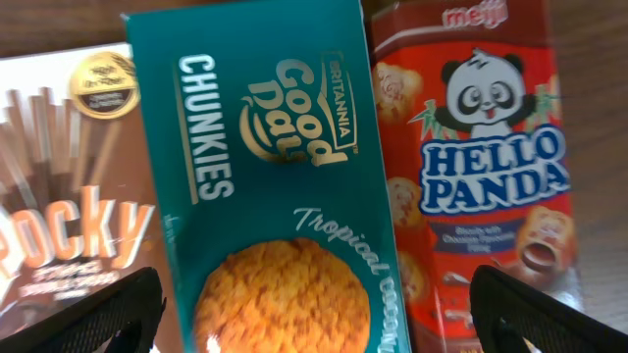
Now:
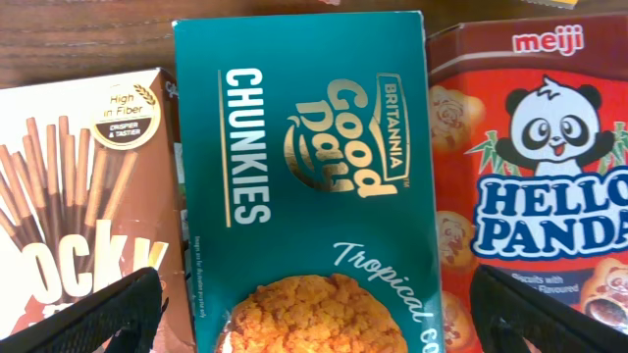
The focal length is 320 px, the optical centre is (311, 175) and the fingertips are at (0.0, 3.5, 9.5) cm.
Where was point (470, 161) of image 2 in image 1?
[413, 129]
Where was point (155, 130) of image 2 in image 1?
[137, 101]
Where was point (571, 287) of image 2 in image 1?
[508, 235]
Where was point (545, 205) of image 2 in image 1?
[481, 164]
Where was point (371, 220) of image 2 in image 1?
[326, 186]
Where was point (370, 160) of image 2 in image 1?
[320, 131]
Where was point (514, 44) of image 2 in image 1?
[445, 20]
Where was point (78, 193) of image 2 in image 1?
[65, 161]
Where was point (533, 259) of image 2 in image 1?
[473, 213]
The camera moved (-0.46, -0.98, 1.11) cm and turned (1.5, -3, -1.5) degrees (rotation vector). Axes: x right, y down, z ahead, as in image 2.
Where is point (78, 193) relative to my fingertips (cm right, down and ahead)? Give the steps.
In image 1: (65, 161)
Lens distortion: small
Corrected for the turn = (65, 161) rotated by (-1.5, 3, 1.5) degrees = (91, 164)
Parallax in y = 164 - 193 = -29 px
Pixels from centre = 164 - 175 = -11 px
Depth = (focal length * move down - pixels from centre * move ahead) / parallax = (320 * (-0.98) - (-11) * 1.11) / (-29) = (-313.6 - (-12.21)) / (-29) = -301.39 / (-29) = 10.4 cm
Right of the camera = (x - centre x) * depth / focal length = (78 - 311) * 10.4 / 320 = -7.6 cm
Down from the camera = (y - centre y) * depth / focal length = (193 - 175) * 10.4 / 320 = 0.6 cm
From the fingertips = (right, down, depth) - fingertips = (-7.6, 0.6, 10.4) - (0.0, 3.5, 9.5) = (-7.6, -2.9, 0.9) cm
If I closed now, would that point be between the fingertips? no
